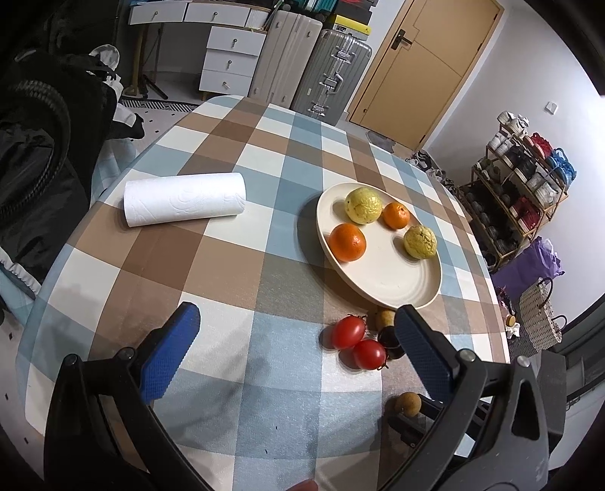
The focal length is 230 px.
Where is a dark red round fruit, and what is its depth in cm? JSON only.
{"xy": [347, 333], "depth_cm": 18.4}
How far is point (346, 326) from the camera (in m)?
0.188
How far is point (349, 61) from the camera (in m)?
1.116
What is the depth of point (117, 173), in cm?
60.8
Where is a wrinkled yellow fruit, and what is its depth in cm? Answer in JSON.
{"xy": [362, 203], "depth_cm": 28.0}
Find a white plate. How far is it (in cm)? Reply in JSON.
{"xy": [385, 275], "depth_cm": 27.1}
